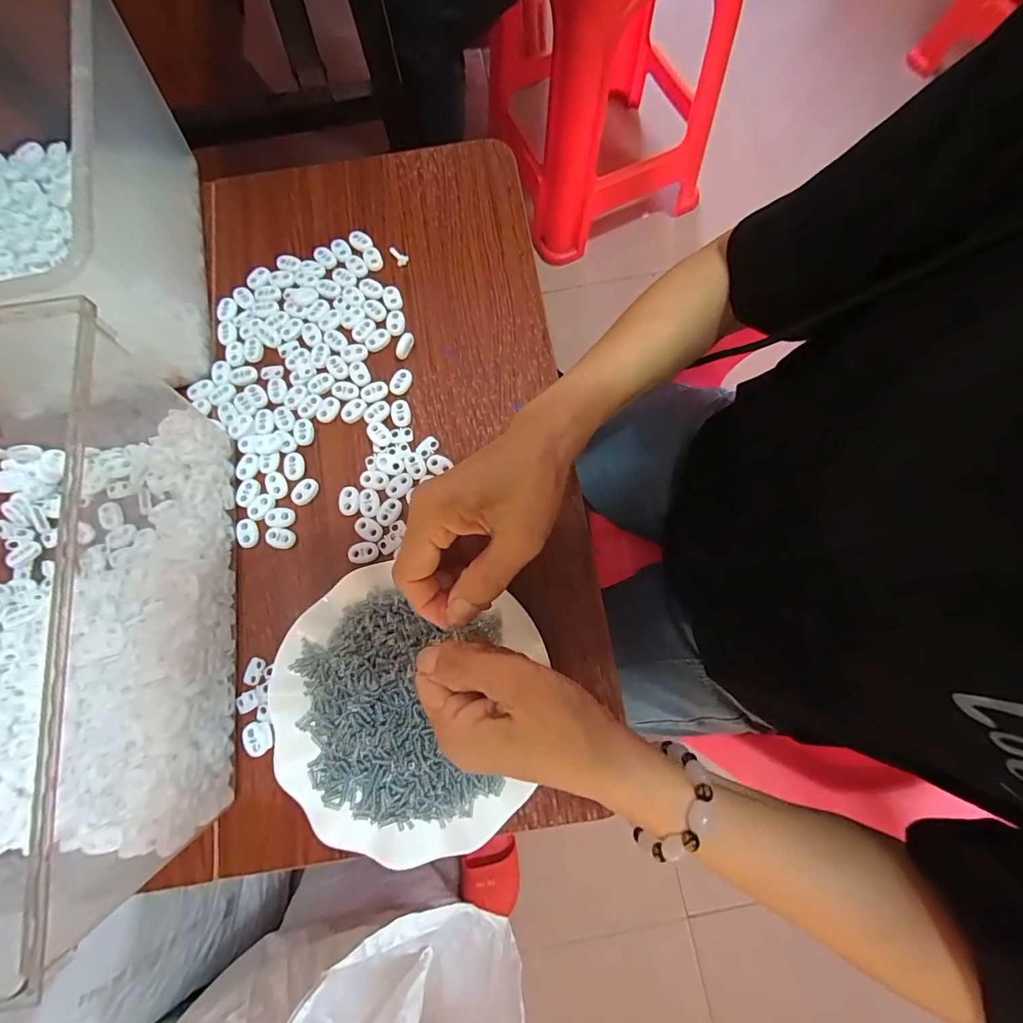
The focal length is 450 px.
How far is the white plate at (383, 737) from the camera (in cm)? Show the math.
Endpoints: (389, 561), (389, 869)
Actual size ≈ 21.1 cm
Size in pixels = 869 - 561 = 308 px
Depth = focal length · actual size / size in pixels = 450 · 21.1 / 308 = 30.8 cm
